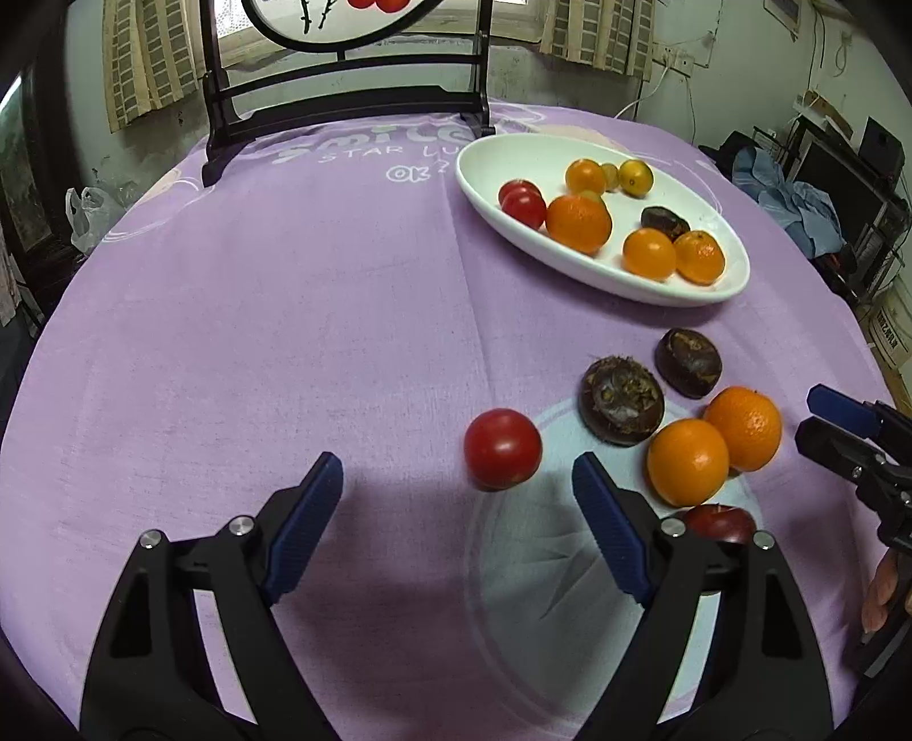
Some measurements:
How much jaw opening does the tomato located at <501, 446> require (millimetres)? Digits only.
28
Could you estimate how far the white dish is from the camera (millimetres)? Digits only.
297
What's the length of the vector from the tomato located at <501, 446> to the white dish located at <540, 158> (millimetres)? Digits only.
298
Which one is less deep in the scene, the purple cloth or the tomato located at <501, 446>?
tomato
